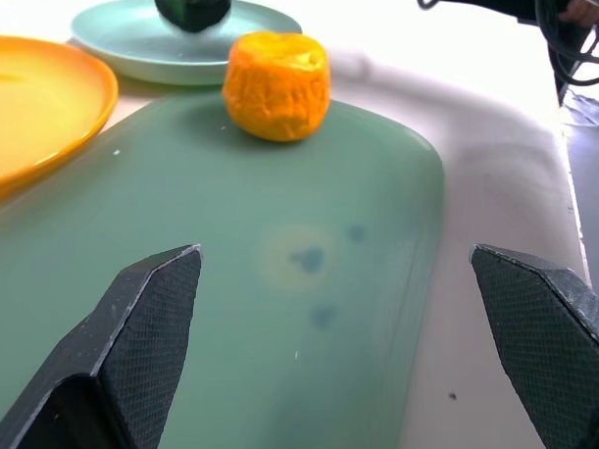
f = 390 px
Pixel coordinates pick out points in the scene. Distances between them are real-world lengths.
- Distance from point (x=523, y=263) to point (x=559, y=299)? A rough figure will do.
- 13 mm
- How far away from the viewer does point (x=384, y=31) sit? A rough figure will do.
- 439 mm
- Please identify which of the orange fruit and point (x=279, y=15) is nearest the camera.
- the orange fruit
